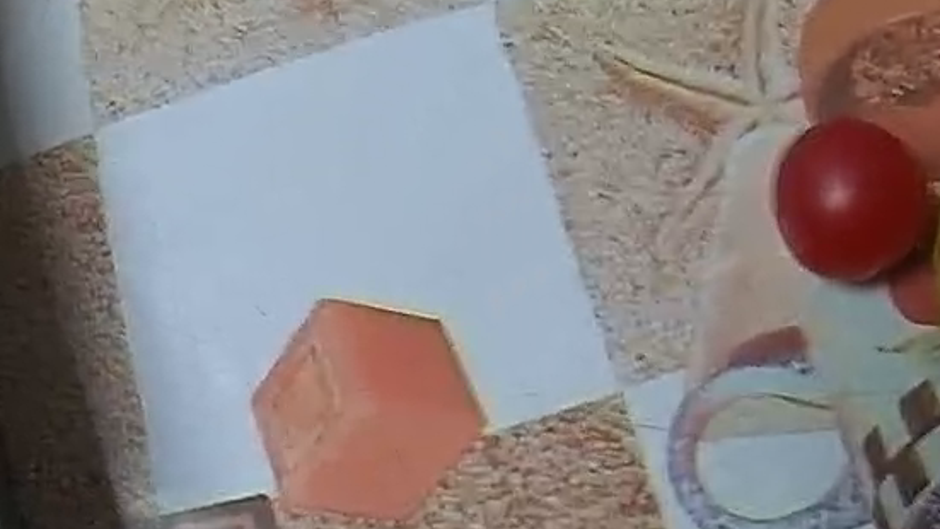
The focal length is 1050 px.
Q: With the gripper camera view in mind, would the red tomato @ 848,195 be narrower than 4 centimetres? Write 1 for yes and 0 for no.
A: 1
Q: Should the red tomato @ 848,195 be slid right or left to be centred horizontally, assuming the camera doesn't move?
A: left
